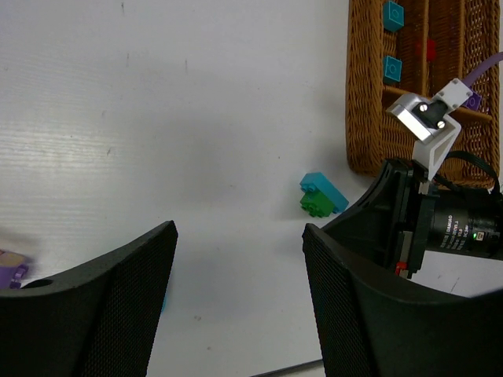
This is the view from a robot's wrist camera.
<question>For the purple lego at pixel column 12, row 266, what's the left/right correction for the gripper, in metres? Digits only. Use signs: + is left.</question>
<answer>0.188</answer>
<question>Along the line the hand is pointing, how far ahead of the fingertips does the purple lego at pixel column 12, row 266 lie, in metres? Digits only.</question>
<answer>0.026</answer>
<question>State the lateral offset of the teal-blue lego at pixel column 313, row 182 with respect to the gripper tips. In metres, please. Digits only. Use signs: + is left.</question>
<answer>-0.084</answer>
